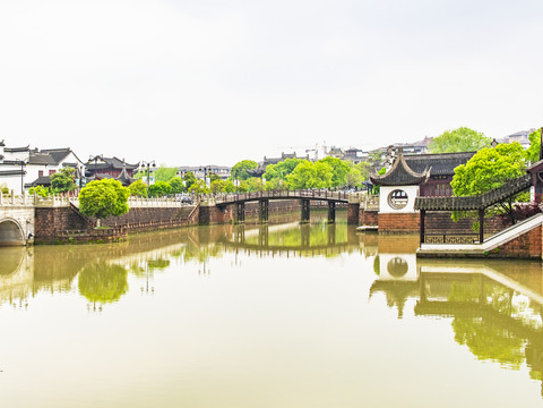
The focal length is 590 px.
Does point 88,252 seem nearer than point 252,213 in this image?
Yes

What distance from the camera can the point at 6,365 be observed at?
1086 centimetres

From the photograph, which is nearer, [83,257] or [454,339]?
[454,339]

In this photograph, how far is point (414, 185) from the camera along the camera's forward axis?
38.9 metres

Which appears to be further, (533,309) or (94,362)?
(533,309)

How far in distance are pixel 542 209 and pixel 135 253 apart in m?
19.0

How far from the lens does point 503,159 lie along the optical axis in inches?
1124

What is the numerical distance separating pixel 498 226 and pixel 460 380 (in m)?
27.6

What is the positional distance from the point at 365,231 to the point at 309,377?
3195 cm

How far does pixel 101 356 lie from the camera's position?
1147cm

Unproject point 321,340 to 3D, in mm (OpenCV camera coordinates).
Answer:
(1073, 2931, 12758)

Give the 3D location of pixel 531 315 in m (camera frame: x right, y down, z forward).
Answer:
(6.54, 2.82, 15.39)

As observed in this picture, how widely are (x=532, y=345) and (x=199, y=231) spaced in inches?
1377

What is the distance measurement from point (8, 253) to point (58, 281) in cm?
999

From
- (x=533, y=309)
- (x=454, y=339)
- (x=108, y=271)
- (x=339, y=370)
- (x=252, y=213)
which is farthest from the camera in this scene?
(x=252, y=213)

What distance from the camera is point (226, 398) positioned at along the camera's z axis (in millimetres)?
9379

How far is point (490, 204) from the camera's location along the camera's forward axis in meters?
25.1

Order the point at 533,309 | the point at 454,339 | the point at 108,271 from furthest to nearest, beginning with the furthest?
1. the point at 108,271
2. the point at 533,309
3. the point at 454,339

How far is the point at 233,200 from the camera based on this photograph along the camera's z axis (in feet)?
173

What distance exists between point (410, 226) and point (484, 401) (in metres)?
30.3

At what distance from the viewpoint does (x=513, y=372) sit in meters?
10.9

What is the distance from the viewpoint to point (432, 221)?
38.7 metres

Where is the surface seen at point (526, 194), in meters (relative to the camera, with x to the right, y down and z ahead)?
(14.20, -0.54, 33.98)
